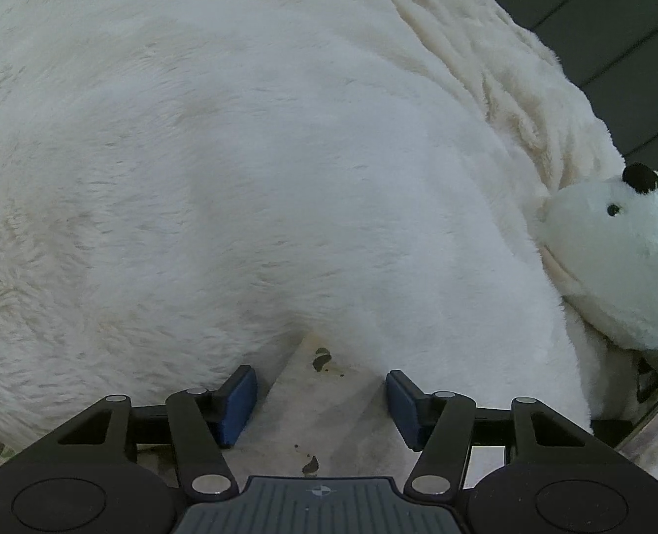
Is it the point at (576, 208) or the point at (385, 503) that's closer to the camera?
[a] the point at (576, 208)
[b] the point at (385, 503)
b
So how far away from us is the point at (21, 322) in this picture?
[a] 6.9 inches
[b] 3.4 inches
[c] 13.6 inches
b
What's the distance to the point at (203, 487) from the camera position?
[a] 1.1 inches
[b] 2.3 inches
b
For this image, determine the depth of the point at (186, 250).
[a] 5.1 inches
[b] 2.5 inches
[c] 7.3 inches
[d] 3.6 inches
a
How far into the scene is the point at (110, 61), counting from the camera?
[a] 2.1 inches
[b] 3.5 inches
[c] 5.8 inches
c
Judging from the image, how far is the point at (385, 503) from the point at (203, 487)?
[a] 0.9 inches
[b] 1.3 inches
b
What distance is there between the point at (110, 61) and the point at (21, 322)?
[a] 24.4 inches
[b] 5.5 inches
[c] 11.6 inches
b
